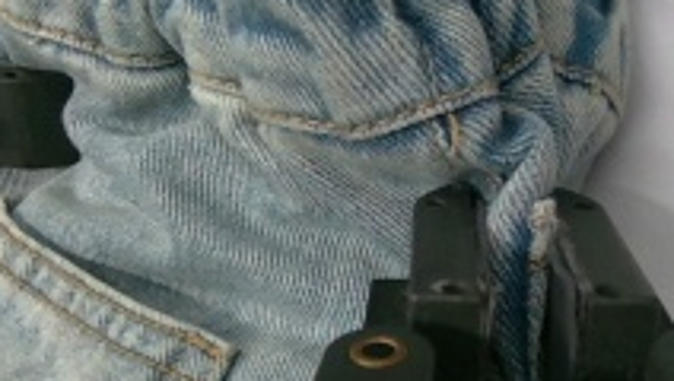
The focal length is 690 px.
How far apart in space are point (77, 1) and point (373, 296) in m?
0.082

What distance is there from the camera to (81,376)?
0.429 ft

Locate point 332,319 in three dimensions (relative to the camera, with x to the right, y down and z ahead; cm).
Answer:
(0.0, 2.0, 10.7)

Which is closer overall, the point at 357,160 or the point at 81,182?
the point at 357,160

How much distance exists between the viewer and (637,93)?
0.124 m

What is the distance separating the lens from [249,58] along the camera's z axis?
0.095 metres

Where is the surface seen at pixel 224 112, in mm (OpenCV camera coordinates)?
(-17, -12, 109)

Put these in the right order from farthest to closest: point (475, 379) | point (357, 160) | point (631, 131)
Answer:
point (631, 131), point (357, 160), point (475, 379)

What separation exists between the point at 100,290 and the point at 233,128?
0.166 feet

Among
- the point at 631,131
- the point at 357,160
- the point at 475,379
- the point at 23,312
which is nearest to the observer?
the point at 475,379

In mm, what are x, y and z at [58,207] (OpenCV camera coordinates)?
(-60, 4, 160)

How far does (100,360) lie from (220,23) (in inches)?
2.64

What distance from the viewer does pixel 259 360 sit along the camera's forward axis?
115 mm

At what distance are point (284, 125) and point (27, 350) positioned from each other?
0.081 meters

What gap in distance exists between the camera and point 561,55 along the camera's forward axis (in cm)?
9.4

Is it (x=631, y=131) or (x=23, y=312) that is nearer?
(x=631, y=131)

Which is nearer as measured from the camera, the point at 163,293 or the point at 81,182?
the point at 163,293

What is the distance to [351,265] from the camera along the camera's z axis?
105 mm

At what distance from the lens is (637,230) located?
11.3cm

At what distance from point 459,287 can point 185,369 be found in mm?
64

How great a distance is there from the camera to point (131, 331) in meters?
0.130

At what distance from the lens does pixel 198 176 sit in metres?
0.127
